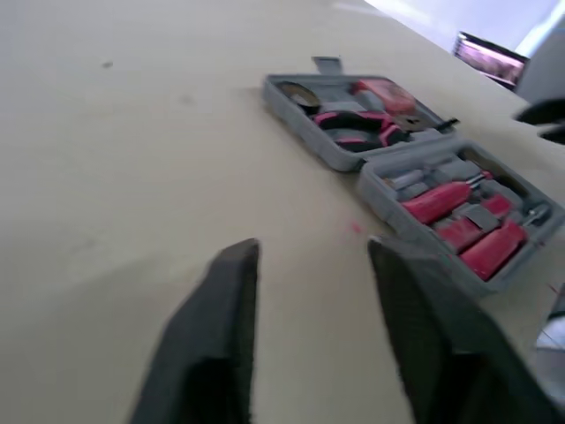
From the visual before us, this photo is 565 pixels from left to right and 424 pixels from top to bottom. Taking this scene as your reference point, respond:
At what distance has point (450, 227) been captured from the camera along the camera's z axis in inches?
9.20

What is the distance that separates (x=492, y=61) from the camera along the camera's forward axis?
3.183 feet

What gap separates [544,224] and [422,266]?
0.273m

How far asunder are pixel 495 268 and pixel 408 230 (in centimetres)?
5.9

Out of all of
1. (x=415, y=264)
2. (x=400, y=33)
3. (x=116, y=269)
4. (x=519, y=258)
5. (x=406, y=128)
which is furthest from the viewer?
(x=400, y=33)

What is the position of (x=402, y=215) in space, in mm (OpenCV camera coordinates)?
(75, 1, 224)

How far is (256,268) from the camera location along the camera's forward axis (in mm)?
92

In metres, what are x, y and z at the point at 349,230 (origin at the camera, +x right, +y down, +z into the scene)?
(0.040, 0.010, 0.217)

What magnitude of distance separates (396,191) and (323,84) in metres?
0.148

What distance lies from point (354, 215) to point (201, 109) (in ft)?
0.431

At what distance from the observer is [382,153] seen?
0.270 metres

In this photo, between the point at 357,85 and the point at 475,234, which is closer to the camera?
the point at 475,234

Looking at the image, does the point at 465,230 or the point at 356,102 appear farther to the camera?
the point at 356,102

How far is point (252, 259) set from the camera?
8.7cm

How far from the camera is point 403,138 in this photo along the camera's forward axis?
308 millimetres

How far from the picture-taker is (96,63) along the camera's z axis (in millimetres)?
247

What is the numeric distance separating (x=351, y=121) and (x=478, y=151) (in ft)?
0.477

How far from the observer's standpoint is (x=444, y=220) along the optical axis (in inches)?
9.52

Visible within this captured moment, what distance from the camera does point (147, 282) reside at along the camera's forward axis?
0.487 feet

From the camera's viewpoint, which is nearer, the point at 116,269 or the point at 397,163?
the point at 116,269

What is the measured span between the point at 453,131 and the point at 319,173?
0.203 m

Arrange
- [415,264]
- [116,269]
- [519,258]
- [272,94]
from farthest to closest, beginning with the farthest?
[272,94]
[519,258]
[116,269]
[415,264]

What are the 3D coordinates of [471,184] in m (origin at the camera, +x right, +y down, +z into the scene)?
(0.160, -0.025, 0.296)
